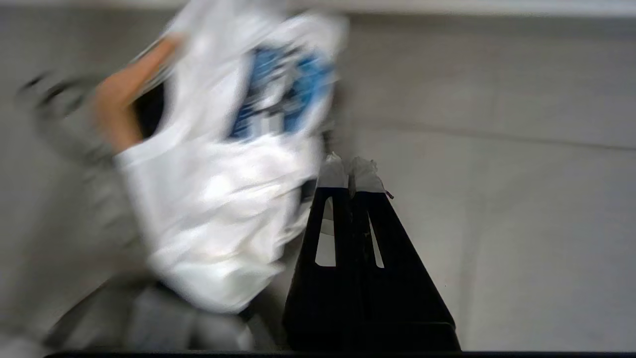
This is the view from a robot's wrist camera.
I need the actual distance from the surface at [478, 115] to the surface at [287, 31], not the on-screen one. ~49.2 cm
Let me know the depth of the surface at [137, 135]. ~44.5 cm
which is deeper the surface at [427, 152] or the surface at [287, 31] The surface at [427, 152]
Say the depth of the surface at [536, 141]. ~68.2 cm
